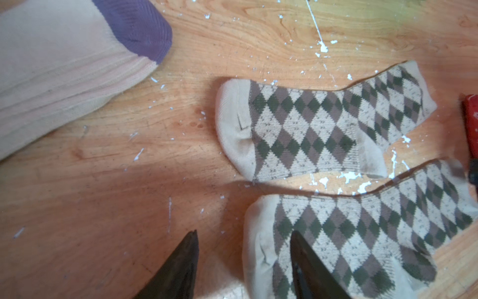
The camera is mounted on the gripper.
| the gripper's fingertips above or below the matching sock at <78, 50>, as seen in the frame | below |
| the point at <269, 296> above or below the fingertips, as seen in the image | below |
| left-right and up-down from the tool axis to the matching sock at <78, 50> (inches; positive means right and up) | (-4, 4) |
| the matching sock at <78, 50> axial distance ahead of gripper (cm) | 6 |
